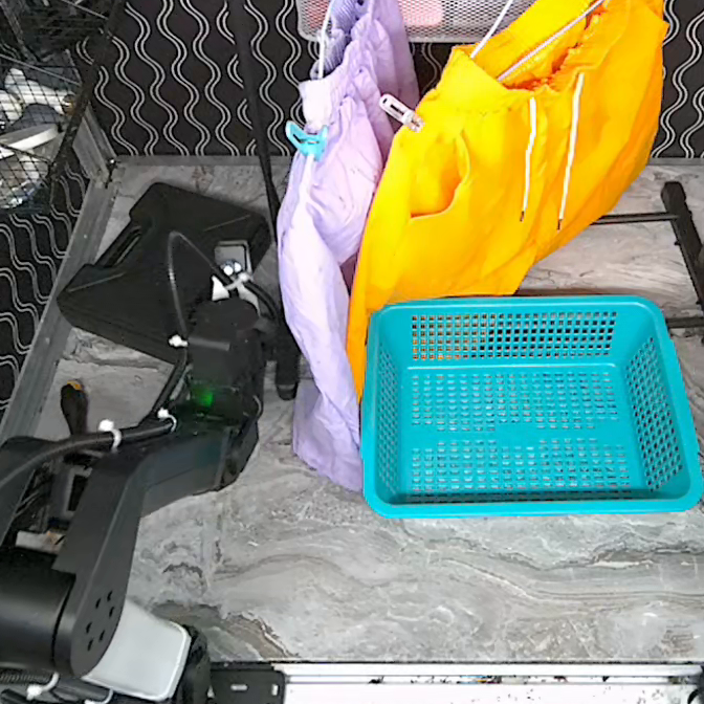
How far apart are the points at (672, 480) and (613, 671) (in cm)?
20.0
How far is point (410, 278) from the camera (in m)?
0.78
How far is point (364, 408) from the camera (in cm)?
85.3
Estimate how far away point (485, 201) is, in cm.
82.4
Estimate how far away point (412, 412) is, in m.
0.97
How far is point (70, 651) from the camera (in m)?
0.44
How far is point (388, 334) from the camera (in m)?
0.93
